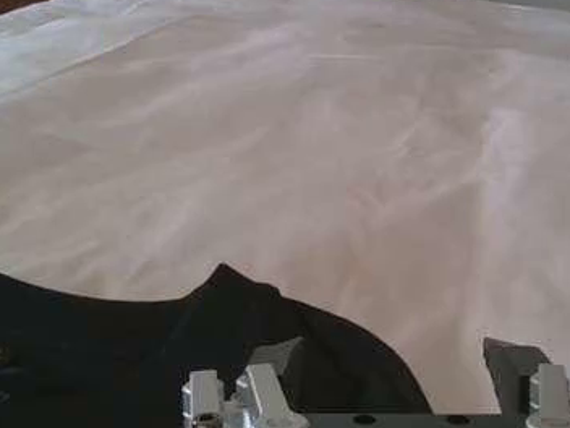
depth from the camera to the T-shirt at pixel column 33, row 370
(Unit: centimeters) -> 26.6 cm
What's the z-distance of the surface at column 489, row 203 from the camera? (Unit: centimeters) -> 37.6 cm
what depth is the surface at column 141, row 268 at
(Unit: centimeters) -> 32.9 cm
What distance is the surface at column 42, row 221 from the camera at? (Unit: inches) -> 14.8 in
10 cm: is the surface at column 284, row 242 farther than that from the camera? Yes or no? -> yes
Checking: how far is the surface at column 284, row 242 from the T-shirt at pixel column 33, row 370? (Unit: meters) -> 0.137 m
